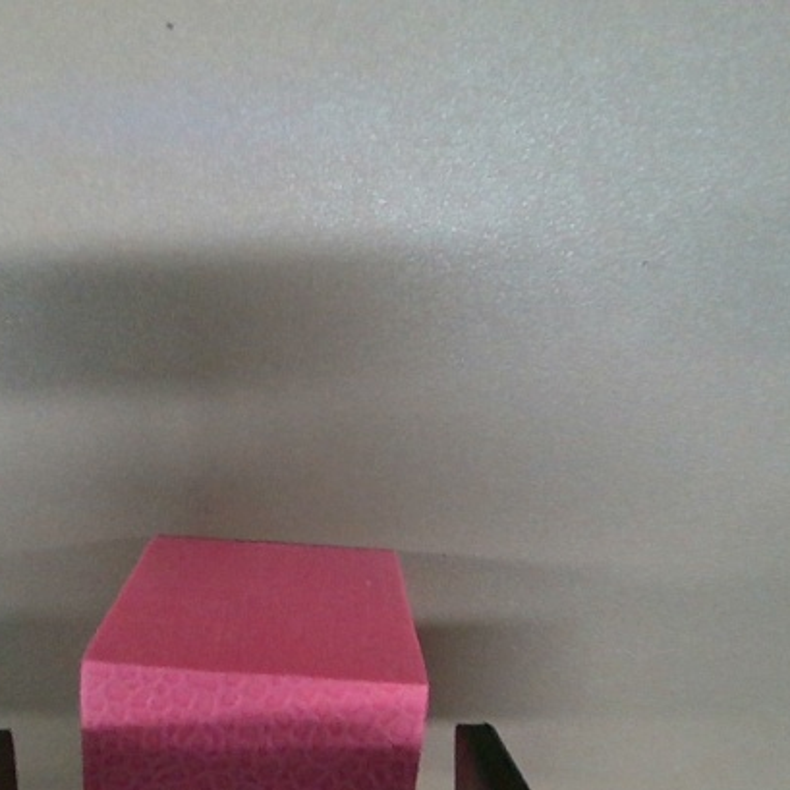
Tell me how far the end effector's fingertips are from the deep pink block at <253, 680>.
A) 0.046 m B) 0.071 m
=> A
